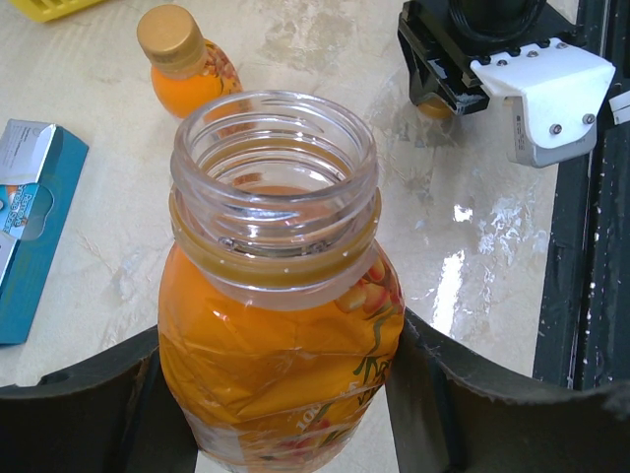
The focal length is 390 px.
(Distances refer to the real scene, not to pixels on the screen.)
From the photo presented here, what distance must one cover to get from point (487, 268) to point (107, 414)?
0.307 metres

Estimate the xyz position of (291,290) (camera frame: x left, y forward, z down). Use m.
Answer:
(0.005, 0.071, 0.009)

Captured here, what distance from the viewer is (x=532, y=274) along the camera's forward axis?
1.032 ft

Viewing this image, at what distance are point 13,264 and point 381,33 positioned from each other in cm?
38.7

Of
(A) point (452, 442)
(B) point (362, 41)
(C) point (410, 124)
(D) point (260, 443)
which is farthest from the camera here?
(B) point (362, 41)

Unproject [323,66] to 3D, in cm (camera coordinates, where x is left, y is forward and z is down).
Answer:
(-0.2, 37.3, -16.9)

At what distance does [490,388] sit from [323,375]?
0.118 ft

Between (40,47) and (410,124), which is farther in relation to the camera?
(40,47)

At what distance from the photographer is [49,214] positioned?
328 mm

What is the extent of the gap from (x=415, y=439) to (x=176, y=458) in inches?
2.42

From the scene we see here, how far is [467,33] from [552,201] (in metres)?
0.175

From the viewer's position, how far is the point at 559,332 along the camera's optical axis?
0.992 ft

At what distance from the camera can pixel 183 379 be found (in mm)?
82

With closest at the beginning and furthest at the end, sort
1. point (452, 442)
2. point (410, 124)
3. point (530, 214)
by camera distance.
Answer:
1. point (452, 442)
2. point (530, 214)
3. point (410, 124)

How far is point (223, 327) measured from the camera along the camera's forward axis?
74 millimetres

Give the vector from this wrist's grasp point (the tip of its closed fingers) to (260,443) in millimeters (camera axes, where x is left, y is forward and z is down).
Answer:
(7, -54, 26)

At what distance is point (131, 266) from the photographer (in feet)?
1.090

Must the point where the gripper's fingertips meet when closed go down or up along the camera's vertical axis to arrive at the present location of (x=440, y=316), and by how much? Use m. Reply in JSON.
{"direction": "down", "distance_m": 0.038}

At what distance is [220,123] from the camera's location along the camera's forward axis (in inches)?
3.02

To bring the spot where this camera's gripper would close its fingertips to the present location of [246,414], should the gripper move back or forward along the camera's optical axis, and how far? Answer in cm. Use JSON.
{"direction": "back", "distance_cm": 6.5}

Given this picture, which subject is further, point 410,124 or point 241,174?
point 410,124

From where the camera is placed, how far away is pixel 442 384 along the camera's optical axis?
7.6cm

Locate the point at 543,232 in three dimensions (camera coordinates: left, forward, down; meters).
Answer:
(-0.189, 0.323, -0.006)

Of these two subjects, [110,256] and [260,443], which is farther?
[110,256]

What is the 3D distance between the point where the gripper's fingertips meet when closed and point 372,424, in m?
0.191

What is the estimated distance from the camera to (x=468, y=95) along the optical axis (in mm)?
244

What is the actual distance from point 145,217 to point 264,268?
316 mm
